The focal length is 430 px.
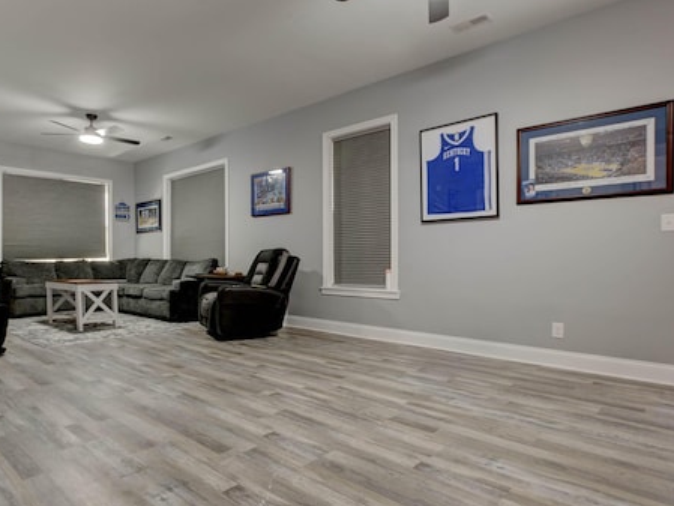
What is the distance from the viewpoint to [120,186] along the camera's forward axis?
324 inches

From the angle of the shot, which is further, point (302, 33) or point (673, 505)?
point (302, 33)

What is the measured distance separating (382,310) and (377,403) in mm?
2208

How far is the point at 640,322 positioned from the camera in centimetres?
345

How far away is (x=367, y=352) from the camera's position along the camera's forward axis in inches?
166

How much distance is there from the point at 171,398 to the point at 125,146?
5.89 meters

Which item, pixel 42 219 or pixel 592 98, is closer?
pixel 592 98

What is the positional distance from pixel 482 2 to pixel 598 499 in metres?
3.35

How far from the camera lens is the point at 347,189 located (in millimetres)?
5387

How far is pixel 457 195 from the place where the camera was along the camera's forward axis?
435 centimetres

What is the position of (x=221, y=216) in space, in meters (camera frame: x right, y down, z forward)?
(-1.95, -0.60, 6.97)

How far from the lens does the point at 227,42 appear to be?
12.7 ft

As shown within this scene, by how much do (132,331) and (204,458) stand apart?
12.3 feet

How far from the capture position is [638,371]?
11.3 feet

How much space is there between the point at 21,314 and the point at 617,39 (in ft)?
25.9

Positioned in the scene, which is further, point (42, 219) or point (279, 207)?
point (42, 219)

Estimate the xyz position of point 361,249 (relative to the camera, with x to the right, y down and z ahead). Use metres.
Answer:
(0.27, -0.03, 5.26)

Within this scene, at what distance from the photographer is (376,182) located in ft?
16.8

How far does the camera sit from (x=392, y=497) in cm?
163

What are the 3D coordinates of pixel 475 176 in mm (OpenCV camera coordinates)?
(1287, -725, 4241)

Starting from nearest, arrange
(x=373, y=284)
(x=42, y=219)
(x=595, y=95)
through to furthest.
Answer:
(x=595, y=95), (x=373, y=284), (x=42, y=219)

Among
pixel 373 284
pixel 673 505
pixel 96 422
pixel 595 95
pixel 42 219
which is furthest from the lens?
pixel 42 219

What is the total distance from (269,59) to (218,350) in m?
2.95
